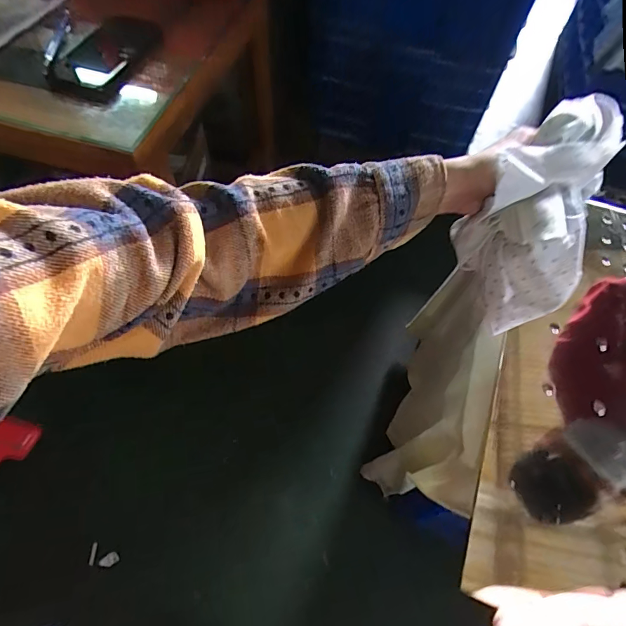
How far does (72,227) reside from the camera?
0.222 meters

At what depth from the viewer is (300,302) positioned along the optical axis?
35.8cm

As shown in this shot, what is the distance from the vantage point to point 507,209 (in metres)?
0.368

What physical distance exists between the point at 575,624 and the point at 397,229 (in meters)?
0.306

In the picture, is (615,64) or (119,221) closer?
(119,221)

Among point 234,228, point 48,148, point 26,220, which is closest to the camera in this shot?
point 26,220

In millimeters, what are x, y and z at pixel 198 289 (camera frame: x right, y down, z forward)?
(-89, -18, 319)

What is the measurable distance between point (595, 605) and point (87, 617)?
668 millimetres

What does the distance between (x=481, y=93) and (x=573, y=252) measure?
62.0cm

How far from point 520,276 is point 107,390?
692 millimetres

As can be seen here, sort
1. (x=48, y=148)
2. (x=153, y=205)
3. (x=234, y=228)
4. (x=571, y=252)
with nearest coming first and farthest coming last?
(x=153, y=205)
(x=234, y=228)
(x=571, y=252)
(x=48, y=148)

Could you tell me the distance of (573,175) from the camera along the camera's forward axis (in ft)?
1.218

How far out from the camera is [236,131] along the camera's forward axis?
45.35 inches

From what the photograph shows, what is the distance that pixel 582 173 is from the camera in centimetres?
37.5

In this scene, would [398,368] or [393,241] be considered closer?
[393,241]

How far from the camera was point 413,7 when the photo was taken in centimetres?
71.9

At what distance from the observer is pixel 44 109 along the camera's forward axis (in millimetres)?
485

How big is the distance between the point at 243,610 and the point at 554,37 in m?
1.869

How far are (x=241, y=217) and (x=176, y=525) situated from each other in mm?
616

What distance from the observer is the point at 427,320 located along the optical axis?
0.753 meters

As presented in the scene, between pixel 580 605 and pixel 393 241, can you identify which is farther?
pixel 393 241

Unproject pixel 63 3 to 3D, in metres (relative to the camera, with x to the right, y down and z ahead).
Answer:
(-0.374, -0.465, 0.607)

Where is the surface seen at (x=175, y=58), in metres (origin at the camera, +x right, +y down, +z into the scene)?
(-0.229, -0.422, 0.672)
